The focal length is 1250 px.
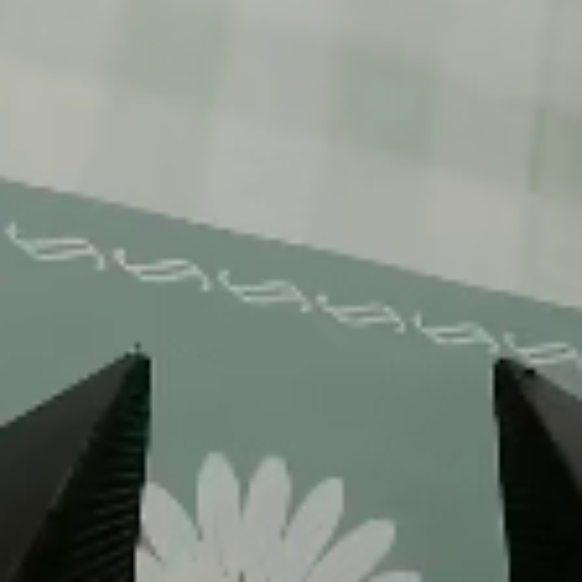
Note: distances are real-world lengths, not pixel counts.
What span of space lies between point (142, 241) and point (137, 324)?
27mm

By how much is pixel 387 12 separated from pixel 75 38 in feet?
0.372

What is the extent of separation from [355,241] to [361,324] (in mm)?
29

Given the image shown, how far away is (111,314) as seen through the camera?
1.311ft

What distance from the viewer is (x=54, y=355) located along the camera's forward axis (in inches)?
15.44

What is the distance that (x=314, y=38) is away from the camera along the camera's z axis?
0.440 meters

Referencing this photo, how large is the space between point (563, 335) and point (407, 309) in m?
0.059

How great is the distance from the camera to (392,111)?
442 millimetres

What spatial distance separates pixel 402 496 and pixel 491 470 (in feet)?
0.108

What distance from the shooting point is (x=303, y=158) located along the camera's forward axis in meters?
0.429

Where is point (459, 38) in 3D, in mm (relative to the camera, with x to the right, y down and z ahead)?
(62, -93, 455)

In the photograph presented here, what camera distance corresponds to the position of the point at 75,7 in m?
0.419

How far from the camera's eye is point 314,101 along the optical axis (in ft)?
1.426

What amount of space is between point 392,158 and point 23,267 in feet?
0.435

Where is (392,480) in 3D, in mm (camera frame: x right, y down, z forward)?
(33, 62, 412)

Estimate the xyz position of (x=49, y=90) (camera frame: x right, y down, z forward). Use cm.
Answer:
(-7.9, -6.6, 41.0)

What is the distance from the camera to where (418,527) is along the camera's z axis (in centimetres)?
41.1

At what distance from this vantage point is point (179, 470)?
1.293 ft
